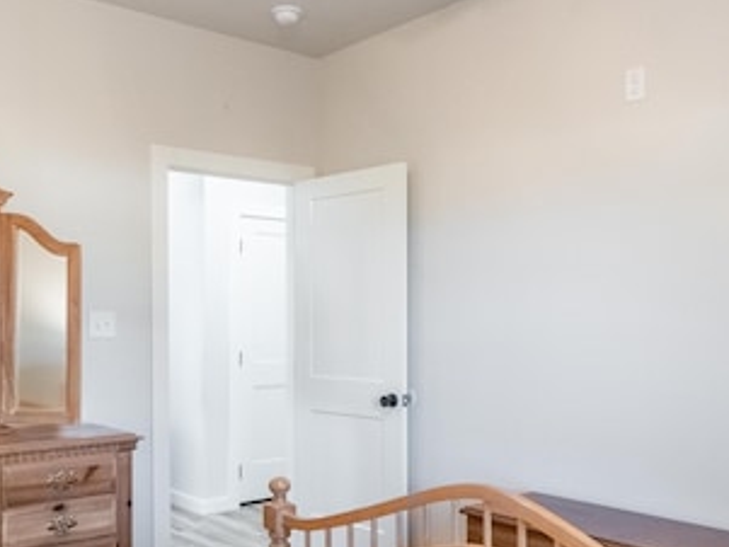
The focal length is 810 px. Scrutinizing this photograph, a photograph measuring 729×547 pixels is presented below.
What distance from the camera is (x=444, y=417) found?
346 cm

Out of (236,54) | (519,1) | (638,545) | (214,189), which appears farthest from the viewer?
(214,189)

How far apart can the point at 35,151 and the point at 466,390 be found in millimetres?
2005

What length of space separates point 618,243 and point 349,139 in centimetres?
157

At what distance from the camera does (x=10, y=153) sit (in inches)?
125

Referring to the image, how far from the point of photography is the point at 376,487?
11.7 ft

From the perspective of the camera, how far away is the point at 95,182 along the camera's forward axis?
3.40 metres

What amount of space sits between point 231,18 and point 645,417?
2385 mm

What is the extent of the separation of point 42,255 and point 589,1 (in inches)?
89.0

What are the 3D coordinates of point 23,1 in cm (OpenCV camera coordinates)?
(-136, -107, 326)

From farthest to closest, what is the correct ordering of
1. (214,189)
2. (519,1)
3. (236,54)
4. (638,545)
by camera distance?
(214,189) > (236,54) > (519,1) > (638,545)

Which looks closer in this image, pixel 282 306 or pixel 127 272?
pixel 127 272

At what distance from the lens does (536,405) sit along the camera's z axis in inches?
123

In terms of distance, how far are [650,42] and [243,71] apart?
188 centimetres

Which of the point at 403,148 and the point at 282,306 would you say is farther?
the point at 282,306

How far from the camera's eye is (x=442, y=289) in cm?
351

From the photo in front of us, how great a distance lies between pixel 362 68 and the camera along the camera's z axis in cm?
398

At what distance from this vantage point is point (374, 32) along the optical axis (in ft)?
12.7

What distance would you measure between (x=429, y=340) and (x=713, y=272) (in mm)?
1248

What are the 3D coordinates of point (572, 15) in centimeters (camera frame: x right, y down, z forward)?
(76, -93, 310)

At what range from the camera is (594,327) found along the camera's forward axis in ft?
9.71

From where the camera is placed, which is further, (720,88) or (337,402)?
(337,402)

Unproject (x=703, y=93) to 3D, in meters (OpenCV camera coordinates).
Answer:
(1.08, -0.57, 2.72)
